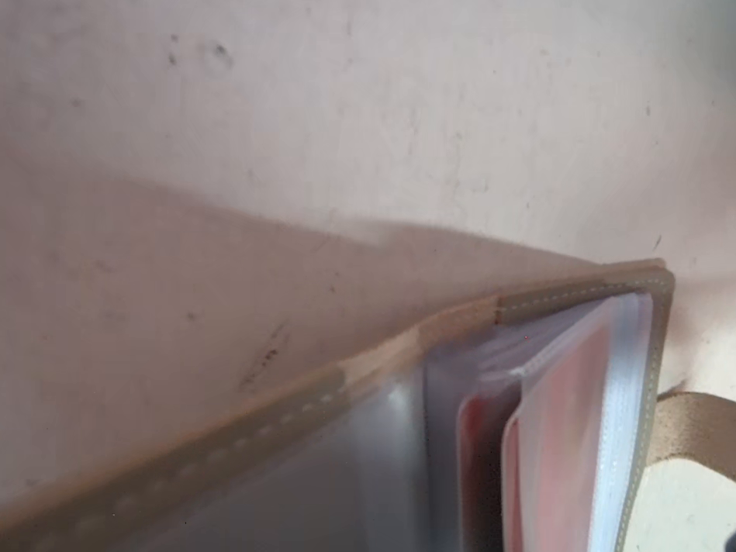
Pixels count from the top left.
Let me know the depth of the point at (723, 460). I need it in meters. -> 0.124 meters
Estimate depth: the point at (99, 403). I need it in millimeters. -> 87 millimeters
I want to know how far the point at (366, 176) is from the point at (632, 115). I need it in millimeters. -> 59 millimeters
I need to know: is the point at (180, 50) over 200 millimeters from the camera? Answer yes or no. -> no
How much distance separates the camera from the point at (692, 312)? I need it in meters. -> 0.132 meters
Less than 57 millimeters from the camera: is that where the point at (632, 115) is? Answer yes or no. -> no
